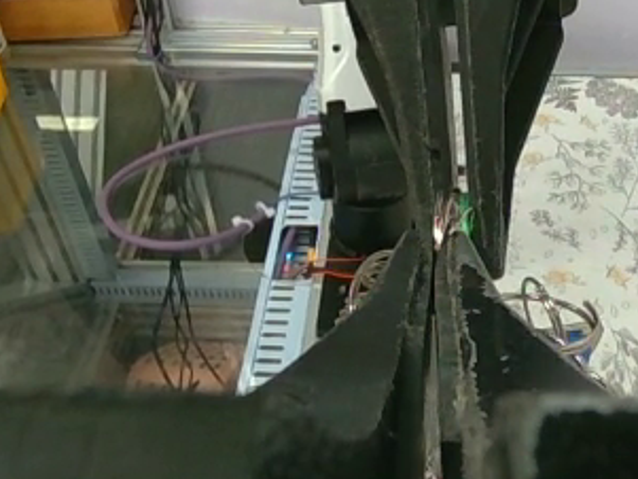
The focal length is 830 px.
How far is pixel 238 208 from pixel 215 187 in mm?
36

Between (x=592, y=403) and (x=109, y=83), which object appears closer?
(x=592, y=403)

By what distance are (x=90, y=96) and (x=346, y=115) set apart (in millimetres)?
375

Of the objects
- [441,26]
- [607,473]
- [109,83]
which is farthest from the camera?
[109,83]

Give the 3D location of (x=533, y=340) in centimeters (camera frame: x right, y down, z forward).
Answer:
(2.4, 1.1, 9.3)

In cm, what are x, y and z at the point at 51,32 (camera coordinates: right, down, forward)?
(-27.3, -21.5, 88.2)

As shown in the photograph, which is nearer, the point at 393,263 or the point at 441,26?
the point at 393,263

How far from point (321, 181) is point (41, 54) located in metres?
0.448

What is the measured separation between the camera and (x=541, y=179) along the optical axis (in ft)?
2.321

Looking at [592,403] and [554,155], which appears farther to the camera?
[554,155]

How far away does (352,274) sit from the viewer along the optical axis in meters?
0.649

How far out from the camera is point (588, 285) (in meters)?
0.626

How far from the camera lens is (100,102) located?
83.0 centimetres

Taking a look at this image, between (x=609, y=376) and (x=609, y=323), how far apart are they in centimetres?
4.6

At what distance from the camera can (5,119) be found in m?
0.818

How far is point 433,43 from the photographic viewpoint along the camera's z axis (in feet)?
0.541

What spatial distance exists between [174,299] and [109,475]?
2.062ft

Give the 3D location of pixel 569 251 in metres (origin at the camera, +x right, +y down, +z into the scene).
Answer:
(0.200, 0.010, 0.651)

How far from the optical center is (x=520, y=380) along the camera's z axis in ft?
0.267

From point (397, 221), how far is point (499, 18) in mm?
468

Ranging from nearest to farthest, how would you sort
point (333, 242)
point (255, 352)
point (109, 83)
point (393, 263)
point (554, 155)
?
point (393, 263) < point (255, 352) < point (333, 242) < point (554, 155) < point (109, 83)

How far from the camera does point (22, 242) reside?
70.8cm

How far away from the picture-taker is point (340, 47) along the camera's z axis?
56.3 cm
